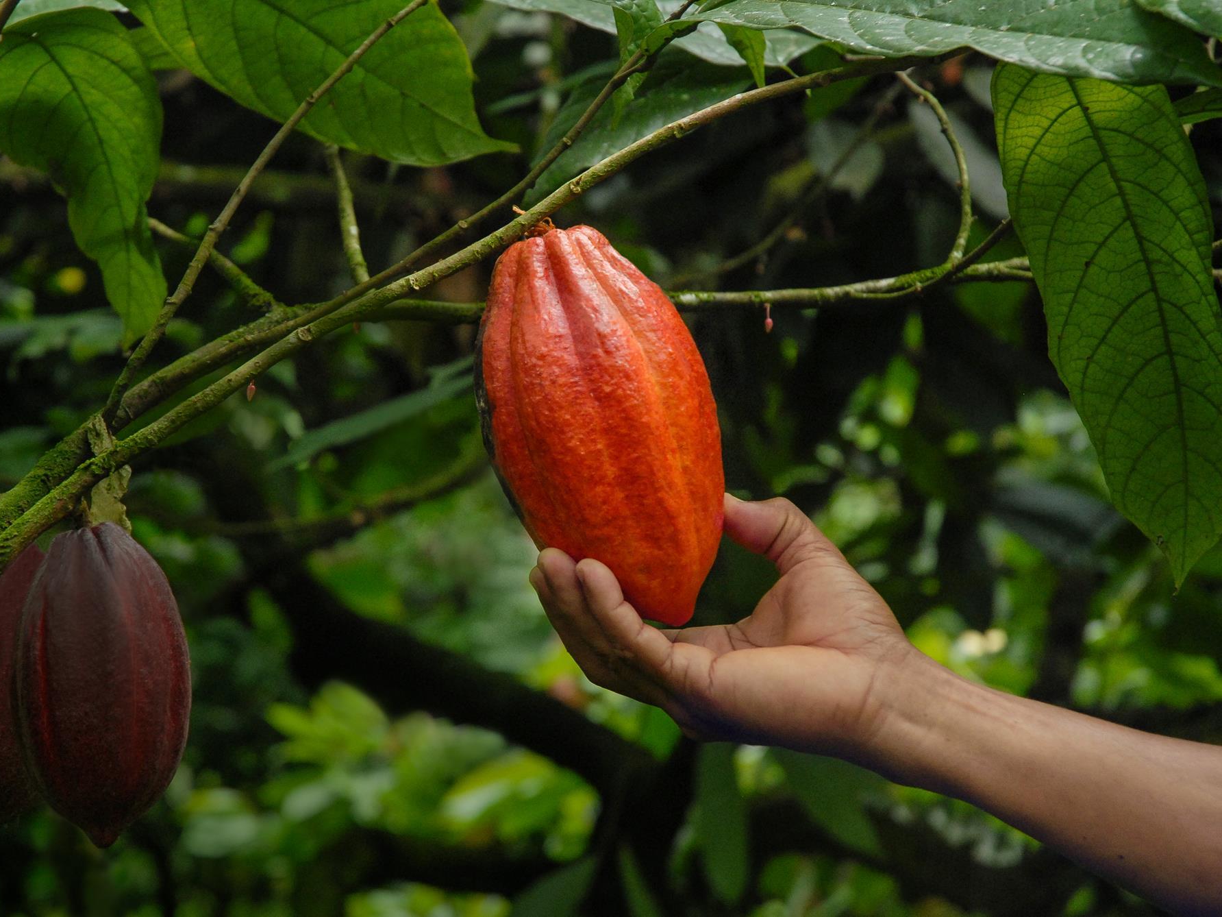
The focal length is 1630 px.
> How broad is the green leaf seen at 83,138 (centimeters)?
7.7cm
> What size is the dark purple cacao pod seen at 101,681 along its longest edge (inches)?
5.2in
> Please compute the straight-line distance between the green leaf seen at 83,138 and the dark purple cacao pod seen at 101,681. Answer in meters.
0.299m
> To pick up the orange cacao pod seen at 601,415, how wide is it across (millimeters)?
97mm
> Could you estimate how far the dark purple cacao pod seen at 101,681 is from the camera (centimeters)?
66.3cm
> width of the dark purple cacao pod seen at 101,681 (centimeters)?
7.1cm
